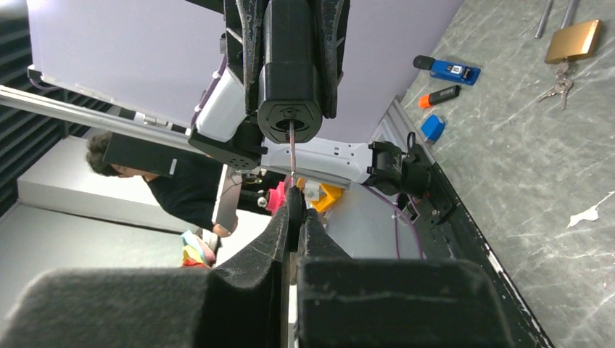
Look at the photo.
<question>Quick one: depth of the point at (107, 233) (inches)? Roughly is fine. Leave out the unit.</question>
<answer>123</answer>
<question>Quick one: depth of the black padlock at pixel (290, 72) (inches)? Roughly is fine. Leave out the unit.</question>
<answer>5</answer>
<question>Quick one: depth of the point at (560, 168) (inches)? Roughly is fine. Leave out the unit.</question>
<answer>16</answer>
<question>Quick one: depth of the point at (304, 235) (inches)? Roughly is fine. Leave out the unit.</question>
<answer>4</answer>
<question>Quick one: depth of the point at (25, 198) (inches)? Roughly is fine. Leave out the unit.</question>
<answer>119</answer>
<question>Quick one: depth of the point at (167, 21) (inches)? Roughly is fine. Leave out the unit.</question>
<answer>28</answer>
